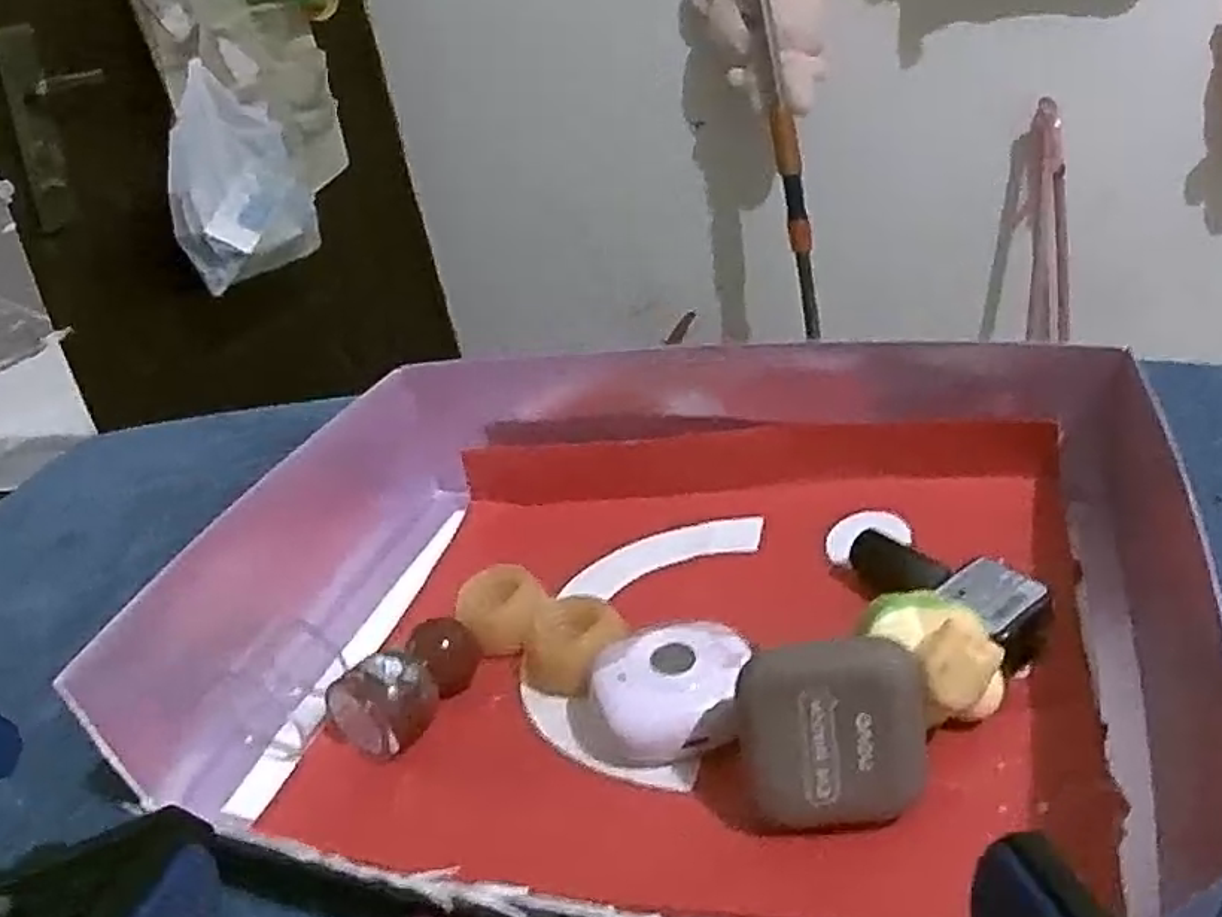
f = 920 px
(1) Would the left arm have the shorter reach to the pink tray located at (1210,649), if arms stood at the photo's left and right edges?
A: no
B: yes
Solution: A: no
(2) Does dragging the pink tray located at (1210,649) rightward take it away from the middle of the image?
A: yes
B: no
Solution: A: yes
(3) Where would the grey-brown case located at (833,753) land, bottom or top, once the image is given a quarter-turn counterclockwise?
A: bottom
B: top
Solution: B: top
